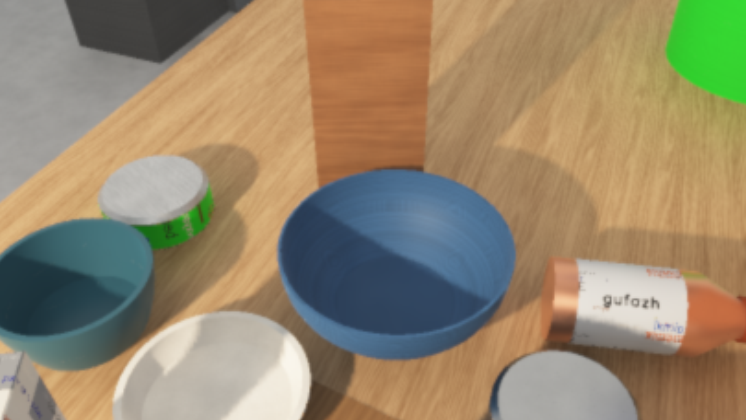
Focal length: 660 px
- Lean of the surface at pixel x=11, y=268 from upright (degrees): 9
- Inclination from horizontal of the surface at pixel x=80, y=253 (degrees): 74
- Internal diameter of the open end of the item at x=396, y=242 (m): 0.149
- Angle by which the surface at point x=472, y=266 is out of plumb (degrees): 43
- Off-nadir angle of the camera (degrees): 48
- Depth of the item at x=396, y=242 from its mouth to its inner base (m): 0.057
